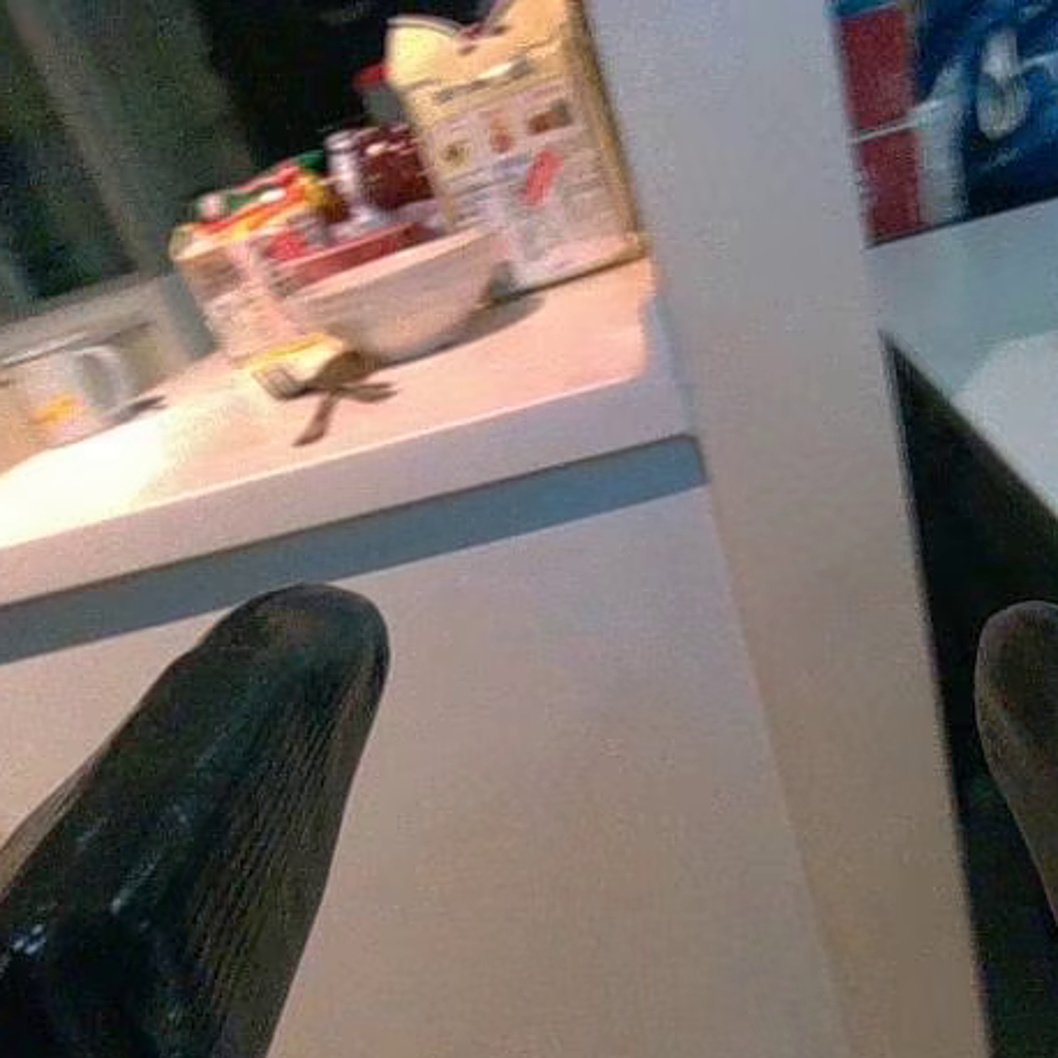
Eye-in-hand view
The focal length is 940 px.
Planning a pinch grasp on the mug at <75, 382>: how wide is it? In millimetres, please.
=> 88 millimetres
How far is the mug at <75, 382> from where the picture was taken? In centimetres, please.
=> 77.9 centimetres
